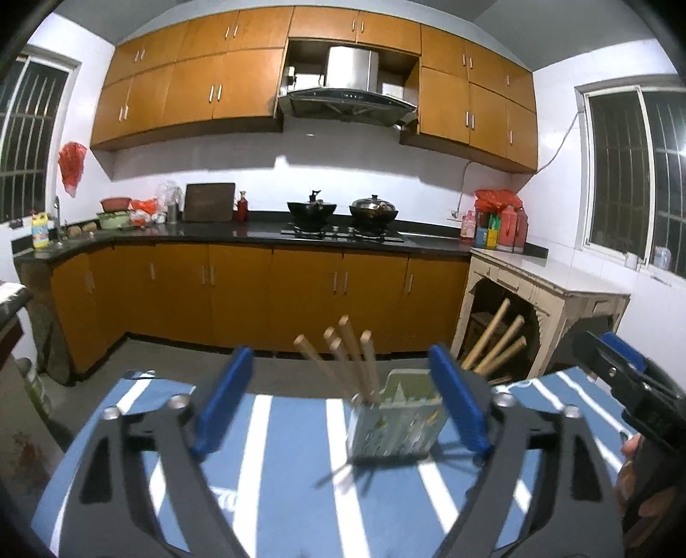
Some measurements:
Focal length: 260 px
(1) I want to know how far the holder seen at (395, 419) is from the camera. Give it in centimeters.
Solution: 28.8
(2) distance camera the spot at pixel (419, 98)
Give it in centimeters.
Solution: 137.7
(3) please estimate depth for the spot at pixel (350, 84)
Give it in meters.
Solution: 1.369
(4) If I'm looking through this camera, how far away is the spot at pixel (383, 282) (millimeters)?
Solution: 1498
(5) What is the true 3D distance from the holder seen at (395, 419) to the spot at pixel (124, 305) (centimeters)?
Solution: 190.8
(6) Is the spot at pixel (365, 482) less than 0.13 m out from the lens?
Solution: No
